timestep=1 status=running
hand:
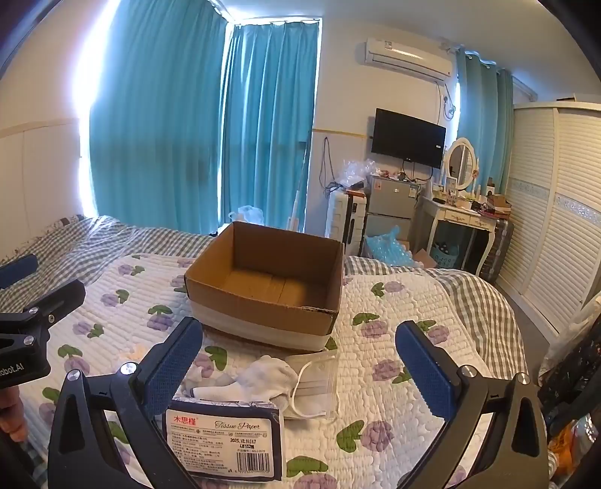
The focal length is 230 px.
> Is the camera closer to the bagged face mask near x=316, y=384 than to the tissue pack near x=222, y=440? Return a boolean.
False
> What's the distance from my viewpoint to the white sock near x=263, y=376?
240 millimeters.
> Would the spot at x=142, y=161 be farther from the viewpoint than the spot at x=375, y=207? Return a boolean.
False
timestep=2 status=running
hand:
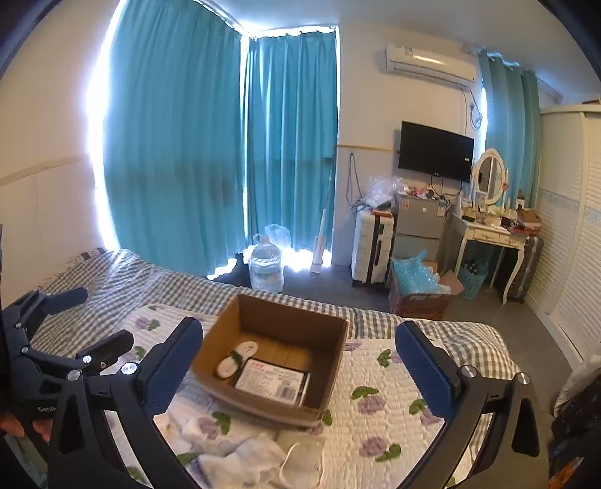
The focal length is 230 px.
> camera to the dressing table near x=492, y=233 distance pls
1394 millimeters.
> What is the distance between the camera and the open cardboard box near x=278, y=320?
446 millimeters.
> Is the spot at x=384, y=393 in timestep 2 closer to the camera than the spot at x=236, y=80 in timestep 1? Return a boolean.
True
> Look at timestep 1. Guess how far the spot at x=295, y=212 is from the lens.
2254 millimeters.
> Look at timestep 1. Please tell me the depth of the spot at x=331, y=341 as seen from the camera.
368 millimeters.
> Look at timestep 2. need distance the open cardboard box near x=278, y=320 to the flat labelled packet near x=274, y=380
129 millimeters.
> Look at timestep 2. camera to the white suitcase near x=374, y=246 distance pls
1741 millimeters.
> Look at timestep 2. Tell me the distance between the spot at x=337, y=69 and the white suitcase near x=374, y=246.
1698 millimeters.
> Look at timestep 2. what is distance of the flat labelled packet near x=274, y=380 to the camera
343 millimeters.
